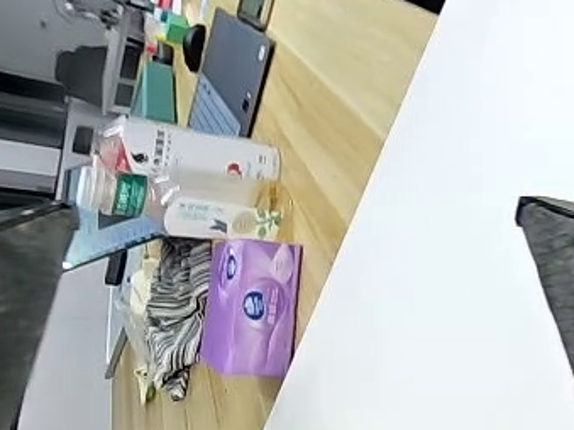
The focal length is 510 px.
please estimate depth for the purple tissue pack at <254, 307>
48.0cm.
What's the range from the camera to the white carton at <197, 154>?
55.1cm.
Give me the range from the camera to the point at <363, 48>.
45.3cm.
I'd like the distance from the camera to the bottle at <119, 188>.
50.9cm.
Can you tell how far the point at <121, 203> is from the camera?
50.8cm.
The point at <166, 215> is it farther from camera than the point at <5, 344>? Return a boolean.
True
Please tell me the depth of the point at <568, 244> as seen from the camera.
8.2cm.
The point at <290, 77> vs the point at <276, 261>: is the first one nearer the camera? Return a boolean.
False
